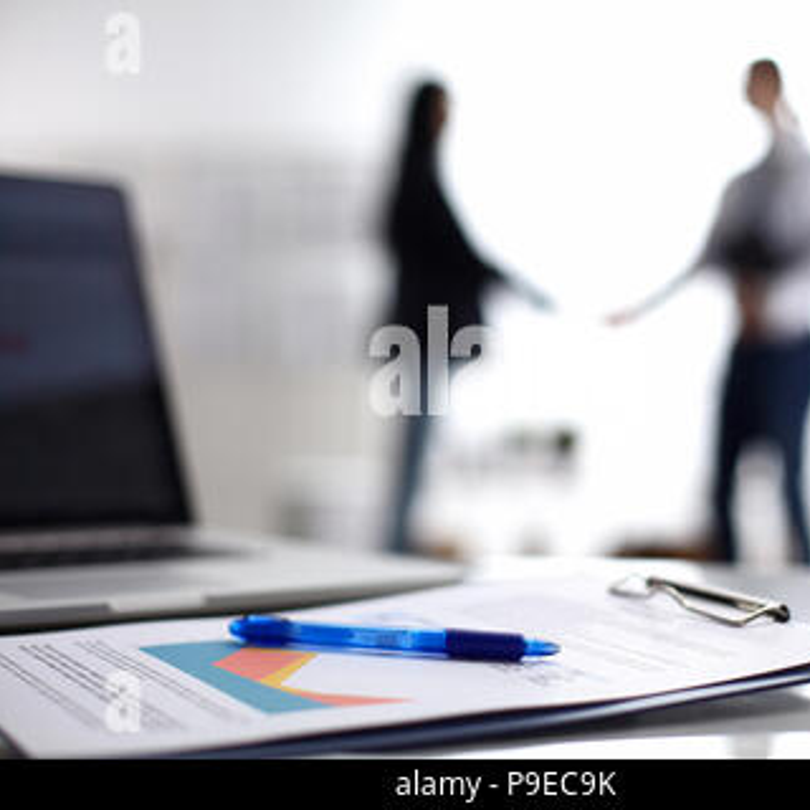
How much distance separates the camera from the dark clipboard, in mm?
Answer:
About 593 mm.
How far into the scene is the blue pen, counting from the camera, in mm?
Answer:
Its depth is about 663 mm.
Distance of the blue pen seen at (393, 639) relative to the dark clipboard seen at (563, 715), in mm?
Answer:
About 96 mm, straight-line.
